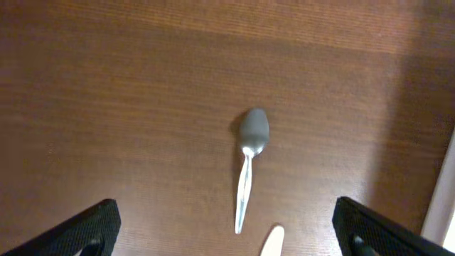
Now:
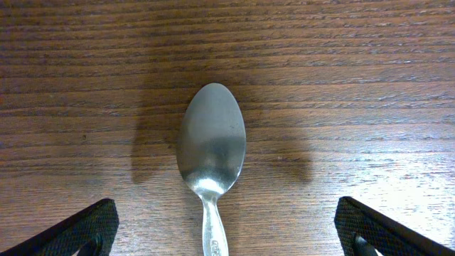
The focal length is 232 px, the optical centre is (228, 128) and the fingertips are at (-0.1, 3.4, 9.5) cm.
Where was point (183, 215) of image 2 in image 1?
[228, 168]
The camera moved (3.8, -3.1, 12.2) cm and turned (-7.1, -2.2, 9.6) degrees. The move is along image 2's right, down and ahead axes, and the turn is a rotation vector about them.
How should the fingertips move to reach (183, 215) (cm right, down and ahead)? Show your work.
Same point in image 1: (228, 168)
Lens distortion: small
Corrected for the turn = (228, 168) rotated by (7.1, 2.2, -9.6) degrees = (241, 138)
Parallax in y = 138 - 215 = -77 px
Pixels from centre = 138 - 128 = 10 px
Depth = (focal length * move down - pixels from centre * move ahead) / parallax = (232 * (-3.1) - 10 * 12.2) / (-77) = (-719.2 - 122) / (-77) = -841.2 / (-77) = 10.9 cm
Right of the camera = (x - centre x) * depth / focal length = (183 - 228) * 10.9 / 232 = -2.1 cm
Down from the camera = (y - centre y) * depth / focal length = (215 - 128) * 10.9 / 232 = 4.1 cm
From the fingertips = (right, down, depth) - fingertips = (-2.1, 4.1, 10.9) - (-0.1, 3.4, 9.5) = (-2.0, 0.7, 1.4) cm
Between the fingers? maybe
